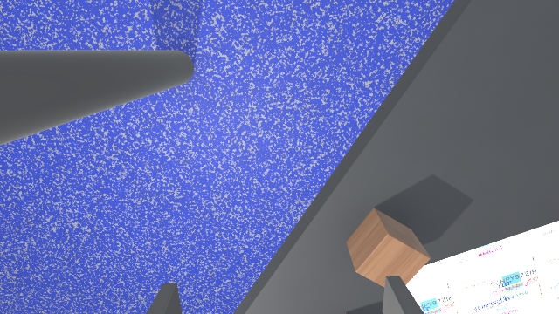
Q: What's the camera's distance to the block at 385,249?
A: The block at 385,249 sits about 8.4 in away.
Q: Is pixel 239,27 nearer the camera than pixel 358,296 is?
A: No.
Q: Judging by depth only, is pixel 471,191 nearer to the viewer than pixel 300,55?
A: Yes.
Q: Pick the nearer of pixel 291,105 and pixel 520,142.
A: The closer one is pixel 520,142.
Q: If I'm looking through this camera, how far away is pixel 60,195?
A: Somewhere near 38.3 in.
